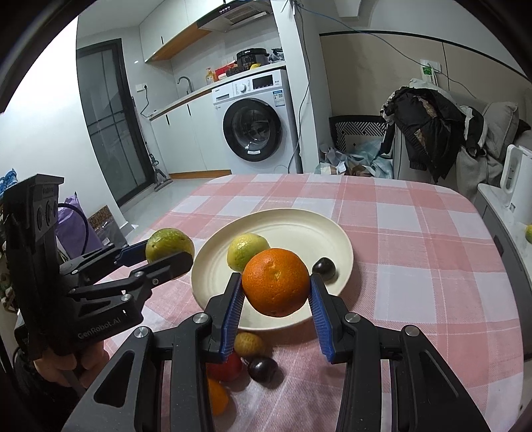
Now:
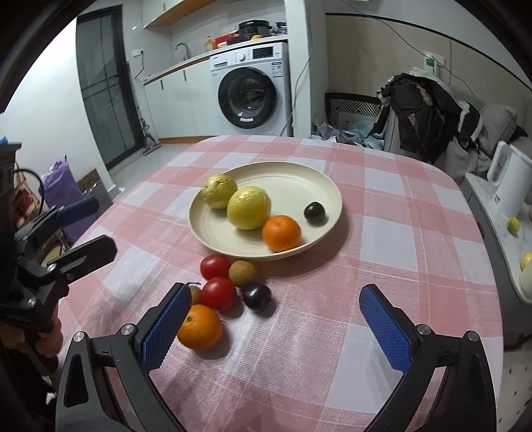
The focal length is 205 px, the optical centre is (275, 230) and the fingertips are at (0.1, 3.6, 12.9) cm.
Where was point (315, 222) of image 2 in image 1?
[325, 280]
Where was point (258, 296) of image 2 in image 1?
[264, 369]
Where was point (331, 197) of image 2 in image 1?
[342, 249]
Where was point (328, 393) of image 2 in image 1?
out of view
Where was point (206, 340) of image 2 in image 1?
[213, 409]
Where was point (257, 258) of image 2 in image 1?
[262, 330]
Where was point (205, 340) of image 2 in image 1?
[212, 408]
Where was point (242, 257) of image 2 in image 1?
[246, 330]
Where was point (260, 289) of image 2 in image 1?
[266, 362]
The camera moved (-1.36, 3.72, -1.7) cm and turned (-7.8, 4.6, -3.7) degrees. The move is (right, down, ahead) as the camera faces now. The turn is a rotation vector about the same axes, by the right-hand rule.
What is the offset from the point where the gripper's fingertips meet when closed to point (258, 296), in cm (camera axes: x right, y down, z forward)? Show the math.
In image 1: (264, 369)
Lens distortion: too large to triangulate
Estimated depth ≈ 16.6 cm
Right of the camera ≈ -1.4 cm
Down from the camera ≈ 5.6 cm
Offset = (right, down, depth) - fingertips = (-1.4, 5.6, 16.6) - (0.1, 3.6, 12.9) = (-1.5, 2.0, 3.7) cm
Would closing now pinch that exact spot? no
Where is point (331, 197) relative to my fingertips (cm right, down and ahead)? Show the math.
In image 1: (342, 249)
Lens distortion: small
With the camera's turn undone = (342, 249) rotated by (7.8, -4.6, 3.7) degrees = (324, 225)
Disparity in y = 225 - 197 = 28 px
Pixels from centre = 225 - 230 = -5 px
Depth = (focal length × move down - pixels from centre × move ahead) / disparity = (205 × 3.72 - (-5) × (-1.7)) / 28 = (762.6 - 8.5) / 28 = 754.1 / 28 = 26.9 cm
Right of the camera ≈ 7.6 cm
Down from the camera ≈ -4.4 cm
Offset = (right, down, depth) - fingertips = (7.6, -4.4, 26.9) - (0.1, 3.6, 12.9) = (7.5, -8.0, 14.0) cm
Would closing now pinch that exact spot? no
